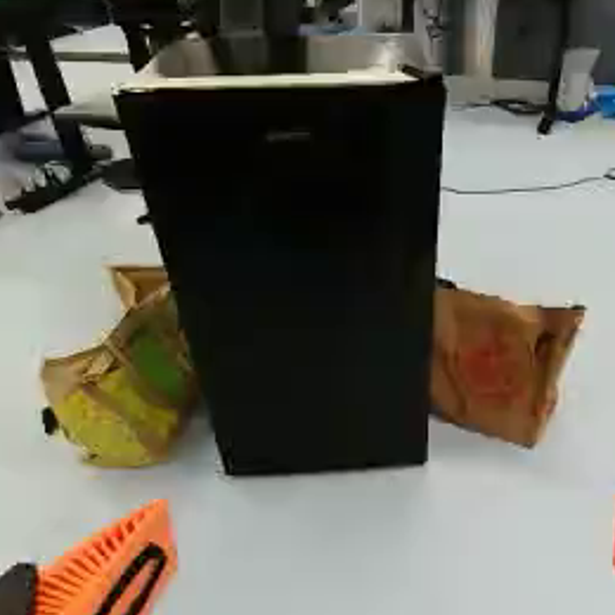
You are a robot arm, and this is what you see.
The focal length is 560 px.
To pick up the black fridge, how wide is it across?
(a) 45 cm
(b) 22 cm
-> a
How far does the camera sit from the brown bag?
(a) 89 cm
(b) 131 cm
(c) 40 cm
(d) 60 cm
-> b
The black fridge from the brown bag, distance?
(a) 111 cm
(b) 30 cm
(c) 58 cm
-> c
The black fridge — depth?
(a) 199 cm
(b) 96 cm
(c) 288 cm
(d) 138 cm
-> b
